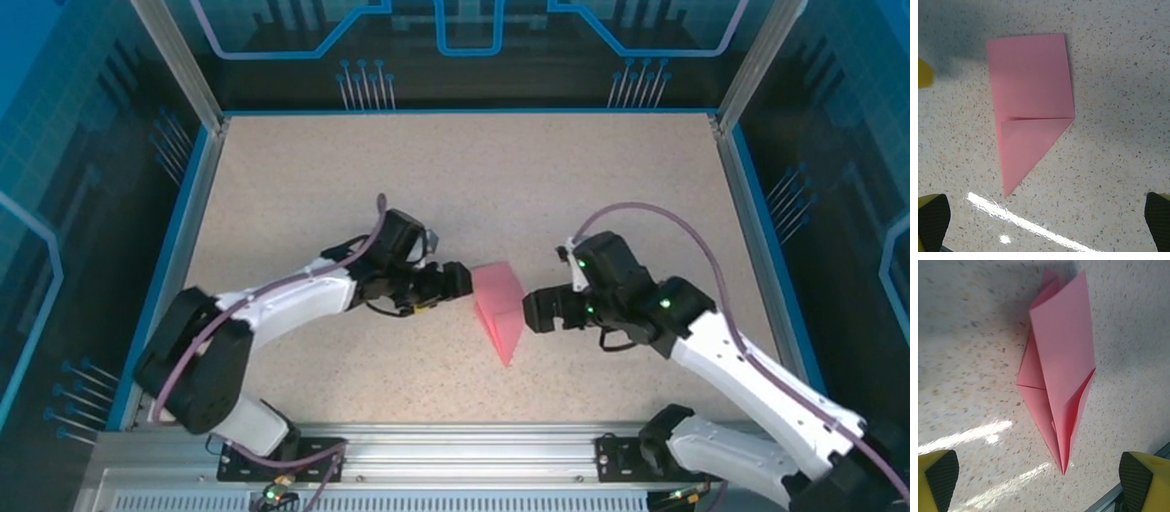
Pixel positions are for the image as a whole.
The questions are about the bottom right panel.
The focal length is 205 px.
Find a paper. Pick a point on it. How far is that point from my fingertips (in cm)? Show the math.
Where the fingertips would meet: pixel (1038, 460), depth ~ 9.3 cm
Paper: pixel (1060, 372), depth ~ 16.7 cm
Ahead = object depth - fingertip depth = 16.7 - 9.3 = 7.4 cm
Right of the fingertips ~ 1.9 cm
Down from the fingertips ~ -4.5 cm
Straight-line distance = sqrt(ahead**2 + right**2 + down**2) = sqrt(7.4**2 + 1.9**2 + (-4.5)**2) = 8.9 cm
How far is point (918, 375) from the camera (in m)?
0.124
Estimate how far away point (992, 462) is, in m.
0.173
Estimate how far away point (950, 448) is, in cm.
14.7
